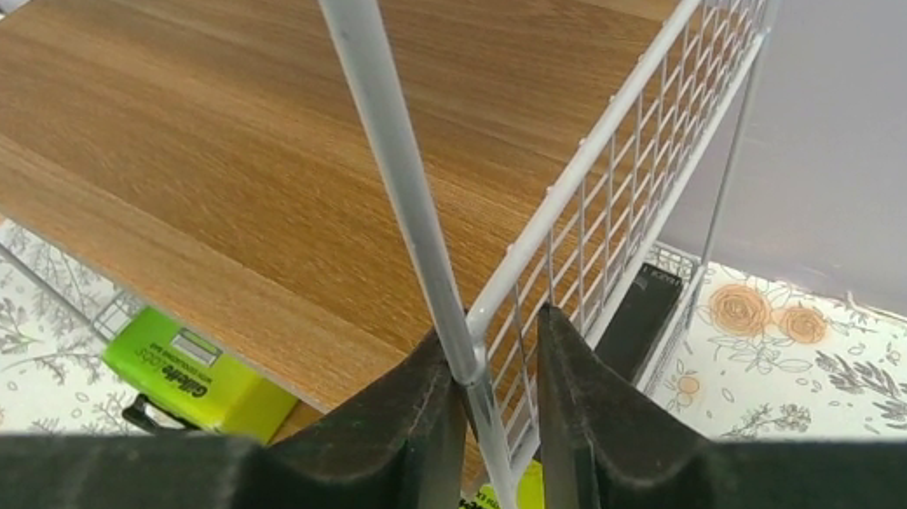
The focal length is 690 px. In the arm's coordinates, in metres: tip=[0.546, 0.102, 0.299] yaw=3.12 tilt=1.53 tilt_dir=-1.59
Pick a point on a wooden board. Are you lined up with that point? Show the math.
Wooden board: pixel (156, 115)
Where the gripper would land if it went straight down: (511, 378)
Gap right in the image ≈ -0.127 m
Gap up in the image ≈ 0.105 m
Image right, in the arm's axes = (cos(yaw), sin(yaw)) = (cos(3.12), sin(3.12)) = (-1.000, 0.022)
Image up, in the arm's axes = (-sin(yaw), cos(yaw)) = (-0.022, -1.000)
Move = gap right × image right + gap up × image up = -0.127 × (-1.000, 0.022) + 0.105 × (-0.022, -1.000) = (0.125, -0.108) m
New position = tip + move = (0.546, 0.102) + (0.125, -0.108) = (0.671, -0.006) m
Distance to move = √(0.125² + (-0.108)²) = 0.165 m
Lined up (within 0.02 m)? 0.165 ≥ 0.02, so no
